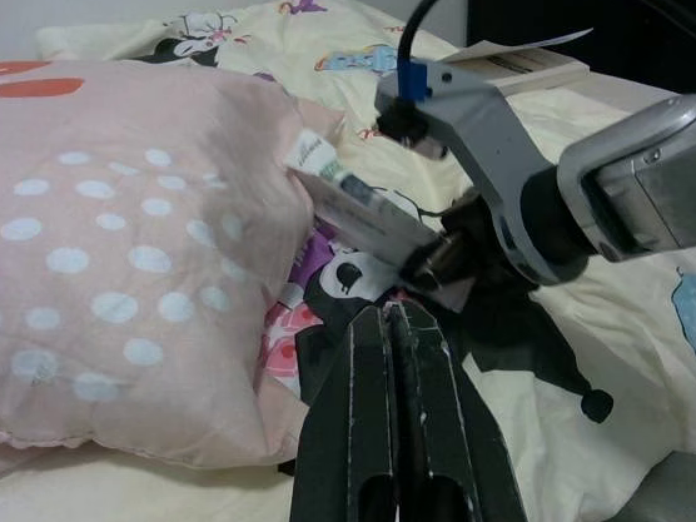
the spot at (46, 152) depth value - 10 inches
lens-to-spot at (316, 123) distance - 19 inches
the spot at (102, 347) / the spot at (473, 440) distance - 7 inches
